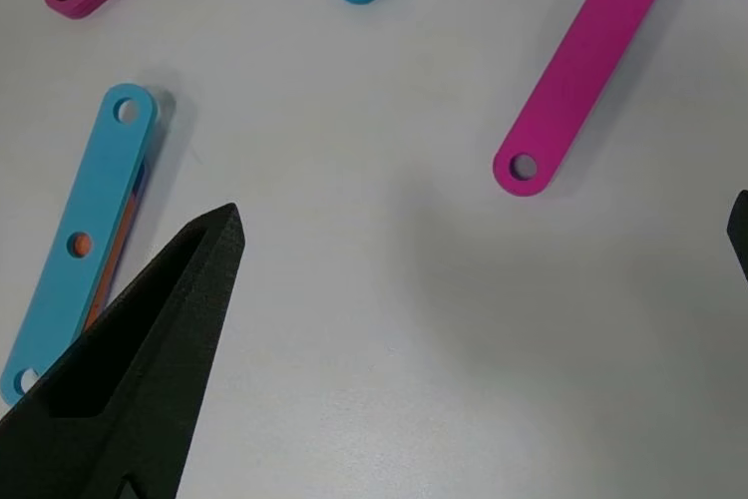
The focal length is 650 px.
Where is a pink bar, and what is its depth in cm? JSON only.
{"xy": [607, 28], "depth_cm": 21.3}
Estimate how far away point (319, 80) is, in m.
0.235
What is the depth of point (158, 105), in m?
0.240
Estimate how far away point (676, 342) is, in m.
0.212
